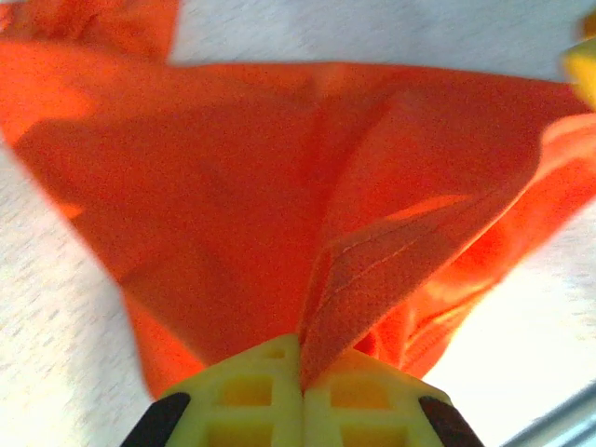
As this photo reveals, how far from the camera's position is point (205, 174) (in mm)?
273

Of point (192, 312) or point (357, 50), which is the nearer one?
point (192, 312)

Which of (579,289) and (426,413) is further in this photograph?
(579,289)

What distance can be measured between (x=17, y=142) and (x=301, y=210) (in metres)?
0.210

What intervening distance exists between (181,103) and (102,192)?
0.087 meters

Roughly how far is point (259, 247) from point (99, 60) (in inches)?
7.18

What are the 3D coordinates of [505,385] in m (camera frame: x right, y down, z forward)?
(0.189, 0.148, 0.327)

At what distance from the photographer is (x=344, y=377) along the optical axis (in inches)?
2.73

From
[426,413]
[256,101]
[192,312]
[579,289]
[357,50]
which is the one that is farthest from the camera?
[579,289]

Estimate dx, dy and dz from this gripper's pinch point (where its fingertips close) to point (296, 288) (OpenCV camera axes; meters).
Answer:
(-0.002, 0.013, 0.170)

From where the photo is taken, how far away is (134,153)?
265mm

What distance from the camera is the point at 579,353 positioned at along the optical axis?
1.139 feet

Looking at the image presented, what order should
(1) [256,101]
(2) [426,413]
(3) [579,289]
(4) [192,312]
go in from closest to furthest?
(2) [426,413] → (4) [192,312] → (1) [256,101] → (3) [579,289]

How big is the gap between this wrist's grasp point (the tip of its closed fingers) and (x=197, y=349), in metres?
0.180

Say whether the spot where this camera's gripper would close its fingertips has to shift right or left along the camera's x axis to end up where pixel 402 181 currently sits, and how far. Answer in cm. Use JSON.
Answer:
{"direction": "right", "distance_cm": 8.5}

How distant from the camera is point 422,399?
0.199ft

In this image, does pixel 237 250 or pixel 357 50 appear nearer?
pixel 237 250

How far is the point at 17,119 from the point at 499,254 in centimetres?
39.9

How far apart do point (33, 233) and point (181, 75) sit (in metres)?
0.158

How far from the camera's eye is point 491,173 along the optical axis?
1.032 feet

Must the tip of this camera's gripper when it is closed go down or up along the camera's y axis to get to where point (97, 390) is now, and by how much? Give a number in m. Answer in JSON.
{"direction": "down", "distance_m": 0.086}

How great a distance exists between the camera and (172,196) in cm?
26.7

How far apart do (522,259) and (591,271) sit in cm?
8.2

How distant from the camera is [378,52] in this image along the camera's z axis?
326 millimetres

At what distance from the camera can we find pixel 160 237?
0.855ft

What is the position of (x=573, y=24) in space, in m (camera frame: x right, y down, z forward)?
(0.289, -0.208, 0.377)

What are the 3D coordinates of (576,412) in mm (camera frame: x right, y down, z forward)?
(265, 180, 341)
